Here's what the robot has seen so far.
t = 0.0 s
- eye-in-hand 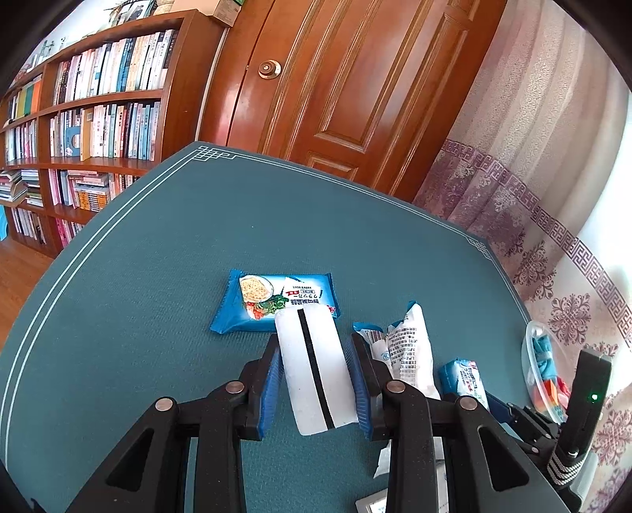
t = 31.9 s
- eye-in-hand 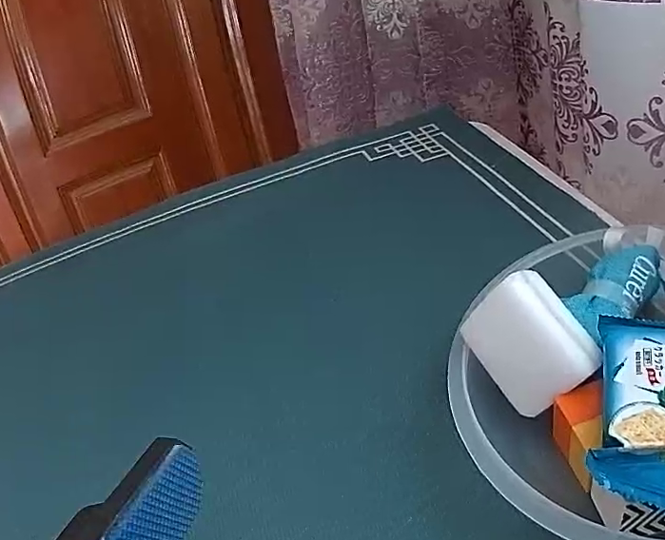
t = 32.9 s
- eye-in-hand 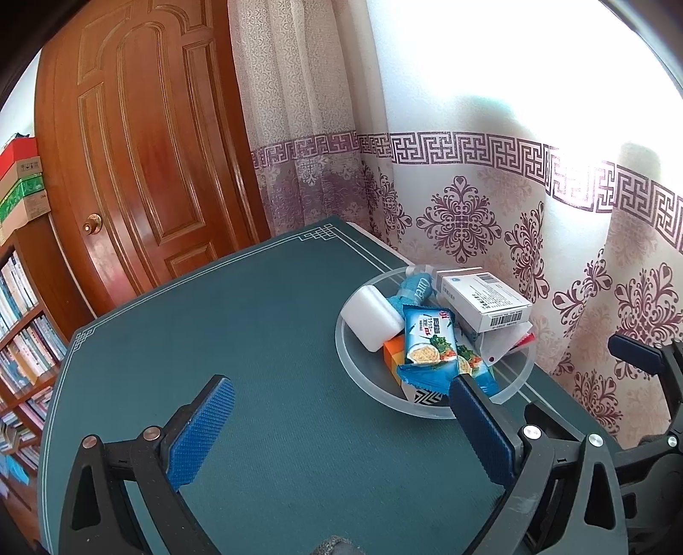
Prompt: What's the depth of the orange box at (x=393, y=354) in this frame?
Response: About 24.8 cm

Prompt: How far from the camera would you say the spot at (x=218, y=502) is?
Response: About 16.9 cm

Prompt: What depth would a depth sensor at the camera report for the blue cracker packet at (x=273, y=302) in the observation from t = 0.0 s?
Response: About 18.6 cm

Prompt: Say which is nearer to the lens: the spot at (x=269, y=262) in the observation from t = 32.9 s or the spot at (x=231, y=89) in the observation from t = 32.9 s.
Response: The spot at (x=269, y=262) in the observation from t = 32.9 s

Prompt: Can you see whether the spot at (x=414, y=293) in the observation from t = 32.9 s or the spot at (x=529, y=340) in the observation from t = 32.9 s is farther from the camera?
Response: The spot at (x=414, y=293) in the observation from t = 32.9 s

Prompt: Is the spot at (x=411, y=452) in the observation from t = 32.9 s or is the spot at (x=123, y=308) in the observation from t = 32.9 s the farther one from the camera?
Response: The spot at (x=123, y=308) in the observation from t = 32.9 s

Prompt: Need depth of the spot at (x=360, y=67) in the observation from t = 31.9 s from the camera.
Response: About 57.7 cm

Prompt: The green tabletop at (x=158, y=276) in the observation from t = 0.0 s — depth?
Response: About 18.6 cm

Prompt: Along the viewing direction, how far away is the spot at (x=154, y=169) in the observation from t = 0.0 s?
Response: About 29.9 cm

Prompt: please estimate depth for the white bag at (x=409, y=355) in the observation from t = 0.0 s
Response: About 16.5 cm

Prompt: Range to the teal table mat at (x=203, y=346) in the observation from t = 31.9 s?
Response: About 39.1 cm

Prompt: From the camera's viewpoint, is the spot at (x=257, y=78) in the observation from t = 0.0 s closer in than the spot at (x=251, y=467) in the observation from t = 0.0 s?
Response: No

